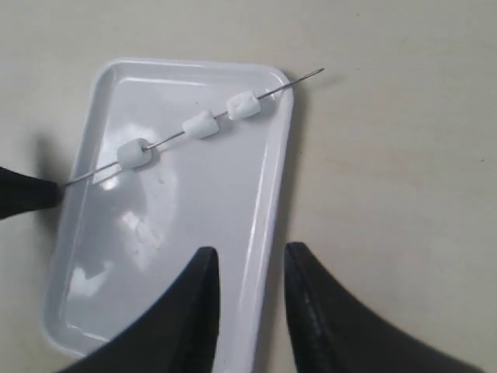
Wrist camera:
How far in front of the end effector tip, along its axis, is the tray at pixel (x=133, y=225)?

I'd say 0.194 meters.

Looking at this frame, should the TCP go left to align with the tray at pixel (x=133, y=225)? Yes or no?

yes

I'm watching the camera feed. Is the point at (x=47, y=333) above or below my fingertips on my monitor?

The point at (x=47, y=333) appears below the fingertips in the picture.

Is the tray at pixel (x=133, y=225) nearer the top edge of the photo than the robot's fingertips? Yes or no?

Yes.

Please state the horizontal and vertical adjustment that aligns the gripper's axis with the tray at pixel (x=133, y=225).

It's 0.098 meters to the left and 0.087 meters down in the gripper's frame.

